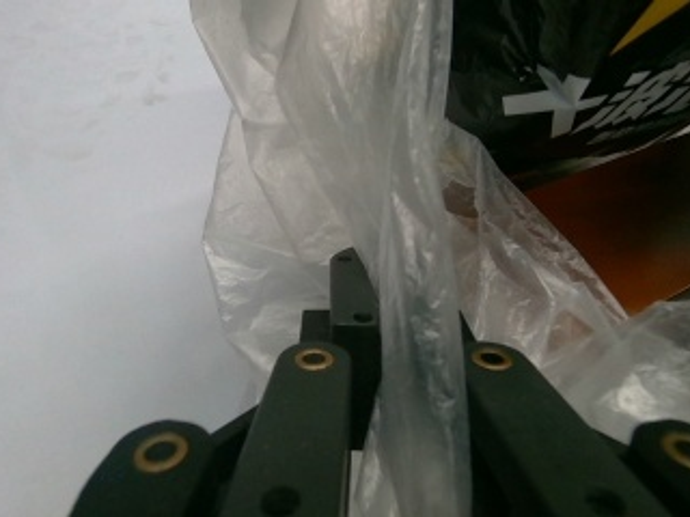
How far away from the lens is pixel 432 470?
0.069 meters

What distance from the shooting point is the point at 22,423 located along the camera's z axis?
0.138 m

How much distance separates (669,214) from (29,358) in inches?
8.79

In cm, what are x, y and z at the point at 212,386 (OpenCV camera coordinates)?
(-4.4, 4.2, 15.1)

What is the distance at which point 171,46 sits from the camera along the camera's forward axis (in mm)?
289

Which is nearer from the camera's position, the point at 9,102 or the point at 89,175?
the point at 89,175

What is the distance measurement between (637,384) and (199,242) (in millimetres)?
157

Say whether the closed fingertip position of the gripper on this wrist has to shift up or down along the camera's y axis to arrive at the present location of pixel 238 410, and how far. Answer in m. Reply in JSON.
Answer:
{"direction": "down", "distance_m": 0.040}

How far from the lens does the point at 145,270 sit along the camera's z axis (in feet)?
0.586

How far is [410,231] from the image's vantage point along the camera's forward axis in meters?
0.085

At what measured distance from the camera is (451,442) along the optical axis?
0.068 metres

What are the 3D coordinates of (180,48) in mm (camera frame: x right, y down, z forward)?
(-103, -132, 288)

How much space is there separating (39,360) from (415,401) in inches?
5.40

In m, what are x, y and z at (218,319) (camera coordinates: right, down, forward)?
(-0.046, 0.022, 0.167)

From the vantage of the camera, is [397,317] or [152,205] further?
[152,205]

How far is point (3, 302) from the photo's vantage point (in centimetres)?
16.4

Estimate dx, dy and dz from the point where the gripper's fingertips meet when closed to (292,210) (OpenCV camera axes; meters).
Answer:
(-0.025, -0.025, 0.055)

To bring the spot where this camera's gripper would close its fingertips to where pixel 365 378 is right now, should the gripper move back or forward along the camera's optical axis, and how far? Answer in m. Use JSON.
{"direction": "back", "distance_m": 0.031}

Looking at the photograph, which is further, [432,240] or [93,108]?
[93,108]

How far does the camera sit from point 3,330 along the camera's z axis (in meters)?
0.157

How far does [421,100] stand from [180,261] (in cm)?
12.7

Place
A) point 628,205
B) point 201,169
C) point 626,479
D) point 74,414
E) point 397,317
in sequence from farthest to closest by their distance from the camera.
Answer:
point 201,169 → point 628,205 → point 74,414 → point 397,317 → point 626,479

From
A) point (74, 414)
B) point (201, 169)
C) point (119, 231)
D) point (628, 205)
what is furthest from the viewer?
point (201, 169)

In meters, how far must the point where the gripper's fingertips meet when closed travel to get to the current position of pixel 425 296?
0.034

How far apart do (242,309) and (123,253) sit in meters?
0.059

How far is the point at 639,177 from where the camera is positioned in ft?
0.569

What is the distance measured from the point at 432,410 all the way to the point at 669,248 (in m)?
0.129
